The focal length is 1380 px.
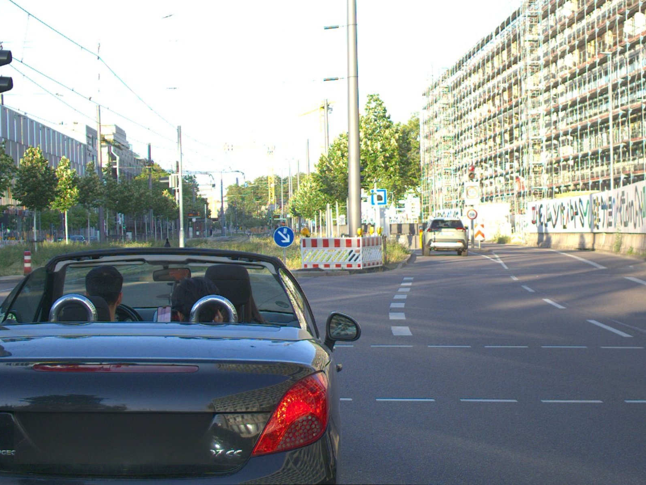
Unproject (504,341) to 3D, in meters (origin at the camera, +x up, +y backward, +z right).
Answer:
(-1.27, -17.89, 2.35)

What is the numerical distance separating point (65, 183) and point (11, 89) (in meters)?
54.2

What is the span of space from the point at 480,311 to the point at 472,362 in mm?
8799

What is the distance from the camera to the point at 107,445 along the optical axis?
489 cm

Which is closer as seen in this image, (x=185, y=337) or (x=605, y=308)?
(x=185, y=337)

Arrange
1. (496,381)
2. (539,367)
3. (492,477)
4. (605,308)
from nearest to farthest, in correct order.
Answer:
(492,477) → (496,381) → (539,367) → (605,308)

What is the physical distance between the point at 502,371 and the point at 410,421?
374 centimetres

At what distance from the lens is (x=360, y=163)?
4699cm

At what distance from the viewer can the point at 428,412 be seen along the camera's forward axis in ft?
36.5

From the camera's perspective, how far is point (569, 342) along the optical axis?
17.9 metres

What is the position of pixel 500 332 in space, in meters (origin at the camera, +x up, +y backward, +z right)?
(-1.25, -19.38, 2.48)

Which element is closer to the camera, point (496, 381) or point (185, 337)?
point (185, 337)

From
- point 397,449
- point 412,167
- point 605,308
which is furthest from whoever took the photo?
point 412,167

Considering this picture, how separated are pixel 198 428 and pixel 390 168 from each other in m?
42.3

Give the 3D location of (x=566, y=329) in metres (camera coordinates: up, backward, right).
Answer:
(-1.24, -19.93, 3.51)

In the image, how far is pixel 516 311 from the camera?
2373cm

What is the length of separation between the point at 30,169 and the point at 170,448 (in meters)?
54.1

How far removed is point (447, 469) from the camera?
8659mm

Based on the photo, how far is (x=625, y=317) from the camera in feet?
73.4

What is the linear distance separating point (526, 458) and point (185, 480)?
15.0ft

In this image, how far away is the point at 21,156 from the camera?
57315 mm

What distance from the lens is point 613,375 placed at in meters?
13.9

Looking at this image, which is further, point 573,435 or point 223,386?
point 573,435
